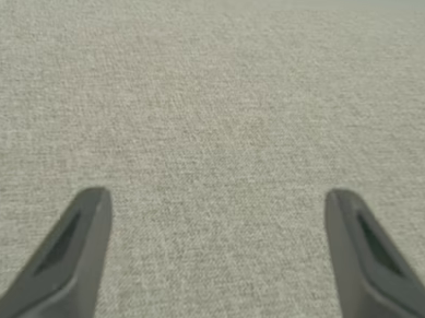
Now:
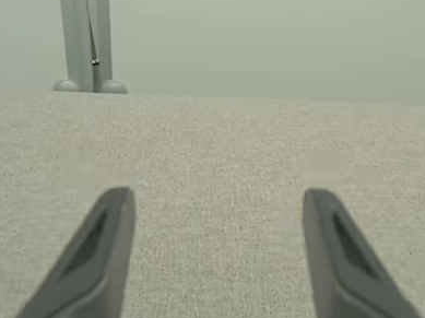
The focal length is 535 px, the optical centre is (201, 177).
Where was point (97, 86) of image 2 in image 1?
out of view
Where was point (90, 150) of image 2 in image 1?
out of view
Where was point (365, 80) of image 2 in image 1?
out of view
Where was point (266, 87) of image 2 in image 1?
out of view
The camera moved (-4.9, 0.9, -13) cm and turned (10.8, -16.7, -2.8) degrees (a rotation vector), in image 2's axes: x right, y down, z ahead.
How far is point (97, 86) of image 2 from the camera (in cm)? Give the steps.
In image 1: out of view, so can't triangulate
Depth by eye ≈ 77.6 cm
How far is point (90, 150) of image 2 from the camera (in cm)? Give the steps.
In image 1: out of view, so can't triangulate
Depth by eye ≈ 36.1 cm
